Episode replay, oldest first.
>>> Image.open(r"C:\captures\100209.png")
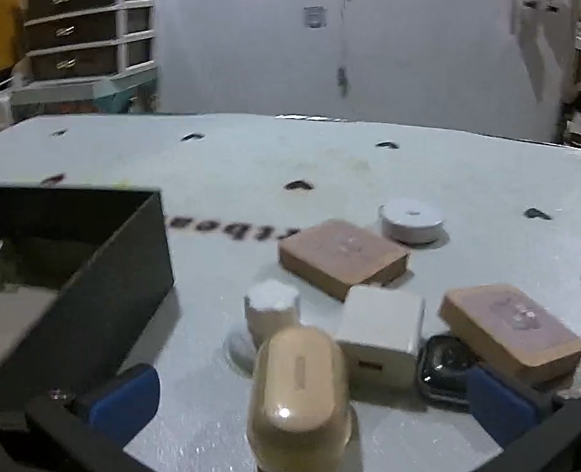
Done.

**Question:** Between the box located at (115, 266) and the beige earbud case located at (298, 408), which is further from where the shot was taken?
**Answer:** Probably the box.

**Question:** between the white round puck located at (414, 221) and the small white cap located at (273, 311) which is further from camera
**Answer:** My answer is the white round puck.

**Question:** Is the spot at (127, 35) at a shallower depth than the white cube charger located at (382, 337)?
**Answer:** No

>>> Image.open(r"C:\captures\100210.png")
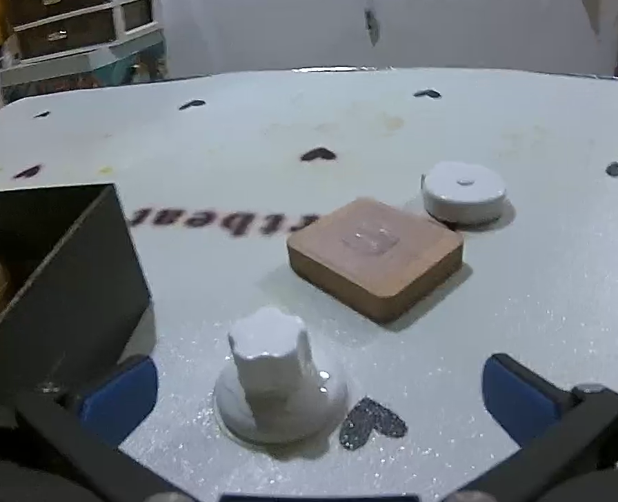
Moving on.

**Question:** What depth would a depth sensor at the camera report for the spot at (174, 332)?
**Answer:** Roughly 9.3 in from the viewpoint.

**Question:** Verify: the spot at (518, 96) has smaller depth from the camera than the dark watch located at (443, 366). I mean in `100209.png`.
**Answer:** No

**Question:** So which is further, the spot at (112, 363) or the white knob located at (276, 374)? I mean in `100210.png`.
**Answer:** The spot at (112, 363), it's more distant.

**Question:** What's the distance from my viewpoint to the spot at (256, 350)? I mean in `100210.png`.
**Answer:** 6.8 in from the camera.

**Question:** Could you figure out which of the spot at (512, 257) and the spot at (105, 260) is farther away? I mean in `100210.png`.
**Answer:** The spot at (512, 257) is more distant.

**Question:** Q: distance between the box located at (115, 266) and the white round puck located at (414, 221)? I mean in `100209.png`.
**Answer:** They're about 8.7 in apart.

